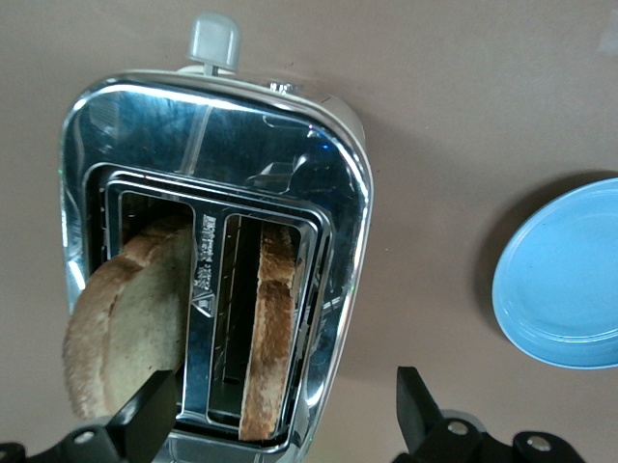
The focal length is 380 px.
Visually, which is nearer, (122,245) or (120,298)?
(120,298)

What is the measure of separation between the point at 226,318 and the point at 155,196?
0.079 meters

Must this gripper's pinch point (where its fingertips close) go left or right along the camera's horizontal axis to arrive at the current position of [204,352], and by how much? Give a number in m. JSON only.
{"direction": "left", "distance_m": 0.050}

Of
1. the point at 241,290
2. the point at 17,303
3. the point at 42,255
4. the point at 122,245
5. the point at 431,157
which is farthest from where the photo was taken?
the point at 17,303

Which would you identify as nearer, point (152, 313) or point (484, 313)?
point (152, 313)

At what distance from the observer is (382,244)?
37.0cm

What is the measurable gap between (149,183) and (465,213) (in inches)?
11.12

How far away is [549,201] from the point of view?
0.339 meters

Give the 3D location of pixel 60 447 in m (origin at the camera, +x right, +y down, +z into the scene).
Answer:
(-0.068, 0.057, 0.100)

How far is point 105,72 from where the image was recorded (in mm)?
332

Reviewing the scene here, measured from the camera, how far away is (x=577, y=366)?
378 mm

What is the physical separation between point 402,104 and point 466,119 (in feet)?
0.187

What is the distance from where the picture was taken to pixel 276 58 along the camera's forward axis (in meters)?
0.315

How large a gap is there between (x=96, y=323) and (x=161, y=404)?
0.166ft

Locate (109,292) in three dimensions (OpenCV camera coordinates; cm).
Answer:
(-8.9, 2.5, 16.4)

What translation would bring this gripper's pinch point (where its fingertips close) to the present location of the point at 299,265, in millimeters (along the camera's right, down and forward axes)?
(4, -48, 19)

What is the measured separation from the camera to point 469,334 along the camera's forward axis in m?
0.399

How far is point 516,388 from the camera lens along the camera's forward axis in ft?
1.381

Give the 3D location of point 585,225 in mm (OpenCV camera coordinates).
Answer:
(247, -9, 335)

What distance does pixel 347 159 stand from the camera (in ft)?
0.529

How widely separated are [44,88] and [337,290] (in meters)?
0.342

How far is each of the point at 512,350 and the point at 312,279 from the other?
0.324 metres

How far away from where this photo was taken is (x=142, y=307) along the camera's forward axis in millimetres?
184

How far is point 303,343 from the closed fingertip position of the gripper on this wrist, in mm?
39

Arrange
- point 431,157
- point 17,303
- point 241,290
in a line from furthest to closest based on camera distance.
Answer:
point 17,303
point 431,157
point 241,290

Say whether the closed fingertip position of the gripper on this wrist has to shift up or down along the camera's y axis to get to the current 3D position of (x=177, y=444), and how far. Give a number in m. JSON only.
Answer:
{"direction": "down", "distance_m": 0.072}

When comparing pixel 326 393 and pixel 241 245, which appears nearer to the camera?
pixel 241 245
